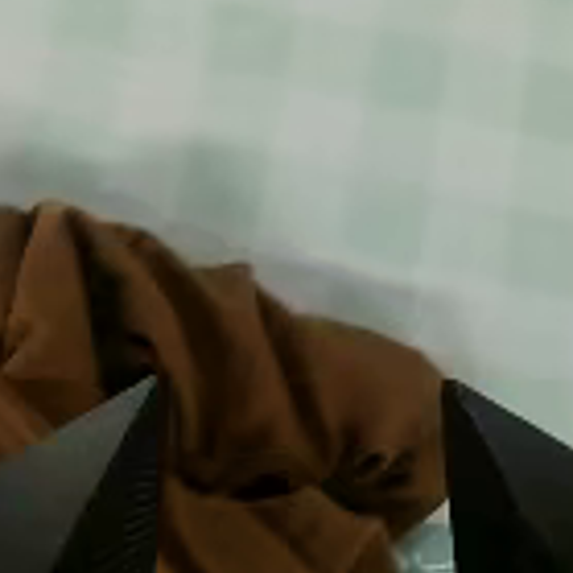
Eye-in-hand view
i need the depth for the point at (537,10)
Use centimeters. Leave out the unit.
49.0
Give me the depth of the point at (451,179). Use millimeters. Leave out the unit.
475
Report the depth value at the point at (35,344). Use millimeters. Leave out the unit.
384
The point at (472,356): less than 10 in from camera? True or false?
False.
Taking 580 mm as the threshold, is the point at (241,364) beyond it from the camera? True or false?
False.
